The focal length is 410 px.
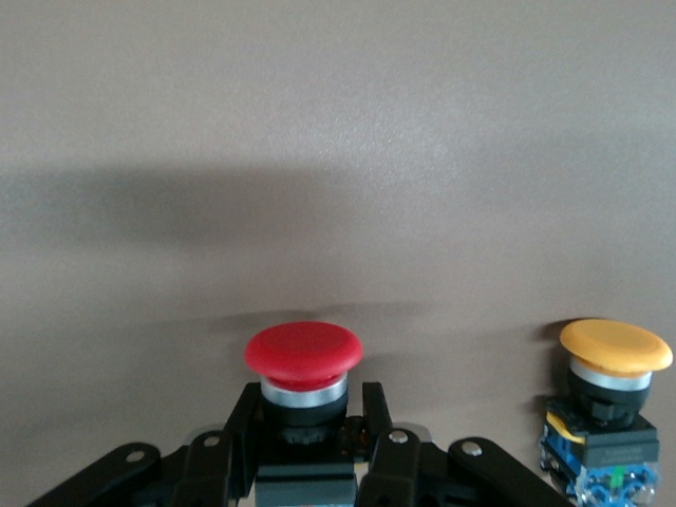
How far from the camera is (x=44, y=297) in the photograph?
15.5 centimetres

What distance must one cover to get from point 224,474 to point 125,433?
0.10m

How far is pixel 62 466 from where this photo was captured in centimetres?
16.9

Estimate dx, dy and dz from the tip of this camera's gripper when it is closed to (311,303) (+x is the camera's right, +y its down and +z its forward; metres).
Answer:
(-0.001, -0.040, 0.004)

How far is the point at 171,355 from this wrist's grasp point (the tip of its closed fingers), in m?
0.06

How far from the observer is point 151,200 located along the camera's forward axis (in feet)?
0.50

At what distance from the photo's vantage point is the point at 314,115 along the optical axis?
154 mm

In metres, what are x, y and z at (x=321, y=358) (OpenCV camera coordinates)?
(-0.006, 0.032, 0.126)

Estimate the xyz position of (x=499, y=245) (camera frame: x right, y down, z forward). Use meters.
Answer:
(0.067, -0.004, 0.172)

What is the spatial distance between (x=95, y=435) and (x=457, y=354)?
157mm

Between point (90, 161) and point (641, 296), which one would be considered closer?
point (90, 161)

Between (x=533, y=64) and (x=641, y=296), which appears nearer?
(x=533, y=64)

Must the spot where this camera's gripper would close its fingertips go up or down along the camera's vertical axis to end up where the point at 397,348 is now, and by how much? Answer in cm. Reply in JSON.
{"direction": "up", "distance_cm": 2.0}

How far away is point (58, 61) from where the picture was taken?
141 mm

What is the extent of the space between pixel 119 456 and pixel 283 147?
0.367ft

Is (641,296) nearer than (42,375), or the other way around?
(42,375)

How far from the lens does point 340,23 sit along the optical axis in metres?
0.15

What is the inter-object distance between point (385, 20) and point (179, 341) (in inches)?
5.81

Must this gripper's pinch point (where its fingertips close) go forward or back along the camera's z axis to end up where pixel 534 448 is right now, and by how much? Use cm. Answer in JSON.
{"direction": "forward", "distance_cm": 2.9}

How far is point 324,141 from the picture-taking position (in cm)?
15.6

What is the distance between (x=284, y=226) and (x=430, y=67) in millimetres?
83

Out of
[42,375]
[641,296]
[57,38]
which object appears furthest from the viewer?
[641,296]

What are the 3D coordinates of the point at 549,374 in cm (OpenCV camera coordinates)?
(9.6, 5.5, 18.6)

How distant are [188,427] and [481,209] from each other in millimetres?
153

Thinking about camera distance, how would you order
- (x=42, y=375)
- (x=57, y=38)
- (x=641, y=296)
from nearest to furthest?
(x=57, y=38) < (x=42, y=375) < (x=641, y=296)

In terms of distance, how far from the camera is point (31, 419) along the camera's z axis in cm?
16.4

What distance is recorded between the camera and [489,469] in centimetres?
9.9
